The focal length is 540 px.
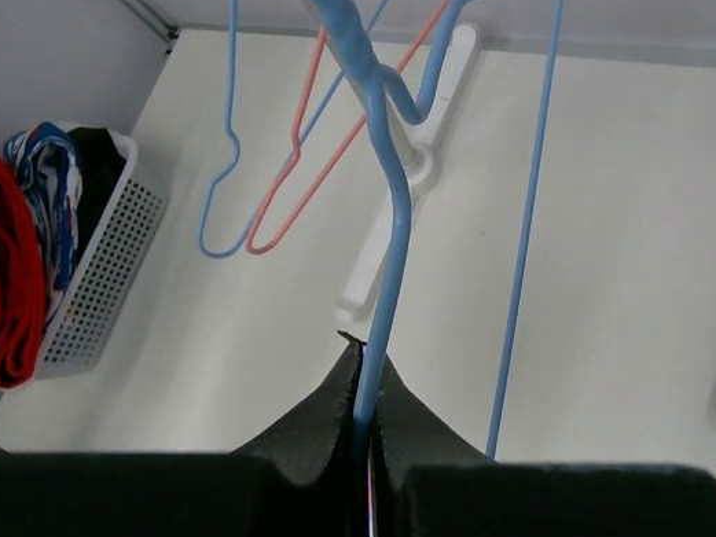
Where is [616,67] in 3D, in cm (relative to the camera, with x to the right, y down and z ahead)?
(27.1, -21.0, 55.5)

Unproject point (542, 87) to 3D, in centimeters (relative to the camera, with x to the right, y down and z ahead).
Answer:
(20.2, -19.9, 58.5)

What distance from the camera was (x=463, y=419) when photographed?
1.675ft

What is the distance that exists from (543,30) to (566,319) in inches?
13.04

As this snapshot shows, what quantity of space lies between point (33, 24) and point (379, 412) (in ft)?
2.99

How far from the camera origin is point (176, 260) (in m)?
0.74

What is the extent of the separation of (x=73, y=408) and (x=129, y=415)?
10.8cm

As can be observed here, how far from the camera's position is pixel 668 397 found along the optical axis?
443 millimetres

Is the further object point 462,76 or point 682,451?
point 462,76

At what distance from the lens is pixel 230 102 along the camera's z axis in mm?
773

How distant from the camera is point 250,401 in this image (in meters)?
0.62

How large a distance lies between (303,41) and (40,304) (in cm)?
48.2

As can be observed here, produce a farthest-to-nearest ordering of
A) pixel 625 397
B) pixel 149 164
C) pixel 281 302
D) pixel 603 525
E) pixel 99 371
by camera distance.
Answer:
1. pixel 149 164
2. pixel 99 371
3. pixel 281 302
4. pixel 625 397
5. pixel 603 525

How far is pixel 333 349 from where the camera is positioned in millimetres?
594

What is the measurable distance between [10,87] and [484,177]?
0.68 metres

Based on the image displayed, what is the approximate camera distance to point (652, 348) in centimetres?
46.0

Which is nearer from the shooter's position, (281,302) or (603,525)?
(603,525)

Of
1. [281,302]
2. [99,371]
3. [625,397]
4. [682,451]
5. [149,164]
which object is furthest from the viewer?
[149,164]

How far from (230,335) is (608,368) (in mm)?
424

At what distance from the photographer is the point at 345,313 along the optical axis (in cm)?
57.6

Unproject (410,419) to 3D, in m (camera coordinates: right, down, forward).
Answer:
(0.009, 0.026, 0.091)

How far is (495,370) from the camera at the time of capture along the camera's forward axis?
20.18 inches

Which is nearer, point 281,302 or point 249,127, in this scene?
point 281,302
